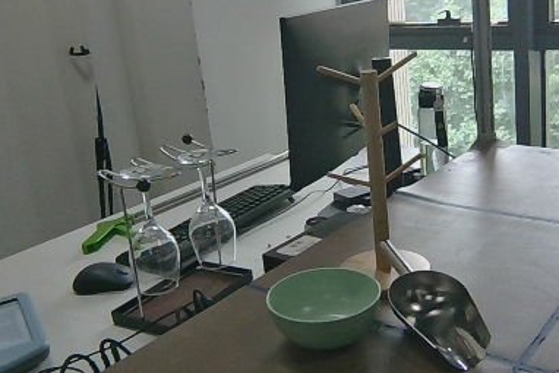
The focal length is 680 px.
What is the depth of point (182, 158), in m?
1.128
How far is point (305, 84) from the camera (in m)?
1.249
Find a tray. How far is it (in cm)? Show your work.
Pixel: (169, 309)
Edge pixels: (128, 327), (235, 267)
Size in pixels = √((235 - 128)² + (327 - 267)²) = 123 px
Actual size ≈ 21.0 cm
Distance from the camera = focal length · actual size / size in pixels = 680 · 21.0 / 123 = 116.1 cm
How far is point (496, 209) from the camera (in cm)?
119.9
